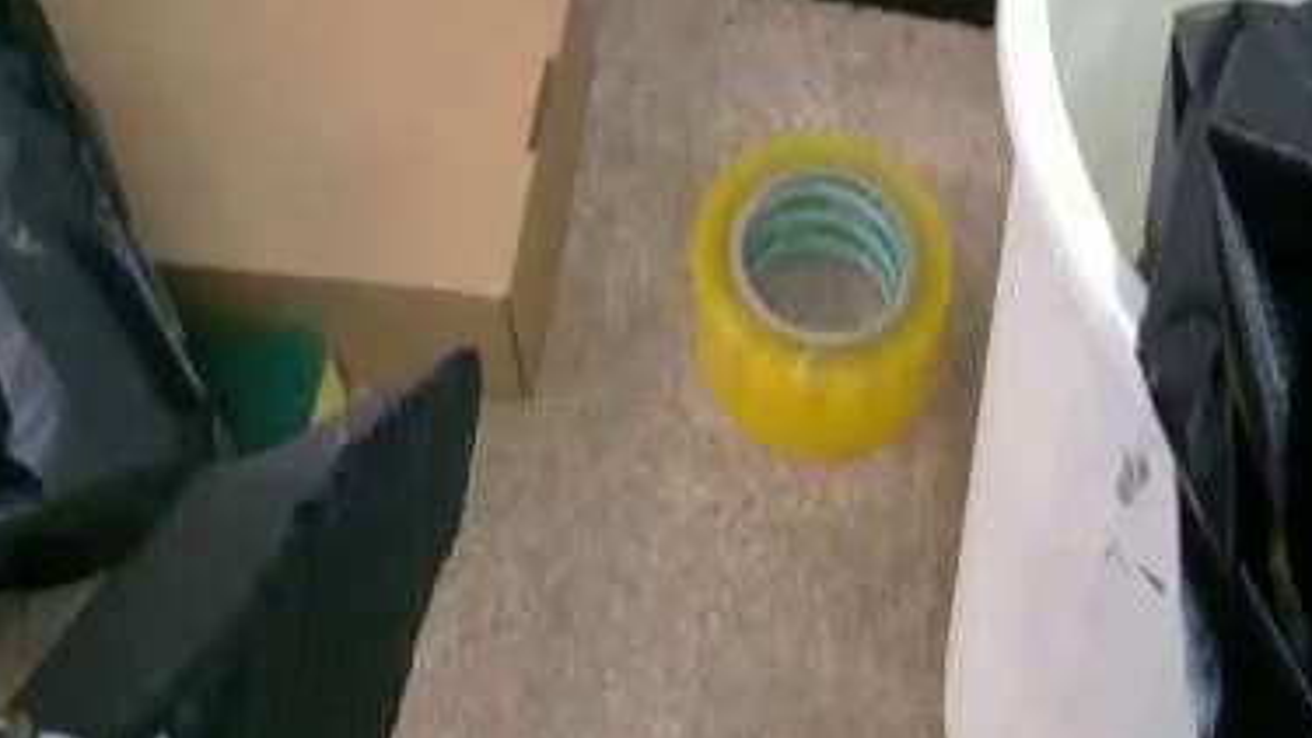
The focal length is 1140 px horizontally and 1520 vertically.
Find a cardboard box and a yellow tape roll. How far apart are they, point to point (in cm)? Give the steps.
Cardboard box: at (341, 99), depth ≈ 53.2 cm
Yellow tape roll: at (820, 194), depth ≈ 56.2 cm
Gap in the image plane ≈ 22.7 cm
Depth gap = 56.2 - 53.2 = 3.0 cm
Distance = √(gap in the image plane² + depth gap²) = √(22.7² + 3.0²) = 22.9 cm
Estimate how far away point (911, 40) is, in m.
0.671
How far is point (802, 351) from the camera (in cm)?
50.5
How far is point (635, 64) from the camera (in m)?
0.644
